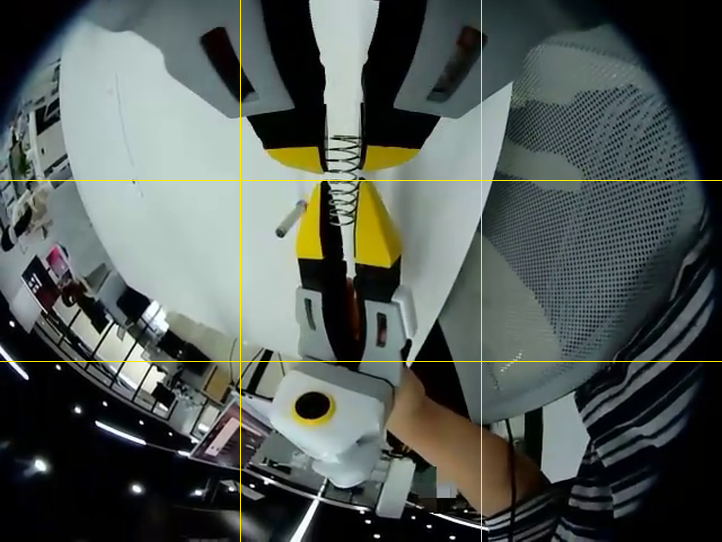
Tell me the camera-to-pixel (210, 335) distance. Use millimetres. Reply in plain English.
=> I'd say 3301 mm.
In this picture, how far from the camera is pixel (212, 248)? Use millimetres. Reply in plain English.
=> 374 mm from the camera.
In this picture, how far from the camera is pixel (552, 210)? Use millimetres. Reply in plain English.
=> 156 mm from the camera.
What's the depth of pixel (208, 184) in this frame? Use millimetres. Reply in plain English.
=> I'd estimate 276 mm.
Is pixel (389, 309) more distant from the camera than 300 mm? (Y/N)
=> N
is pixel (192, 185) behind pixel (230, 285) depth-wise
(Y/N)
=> N
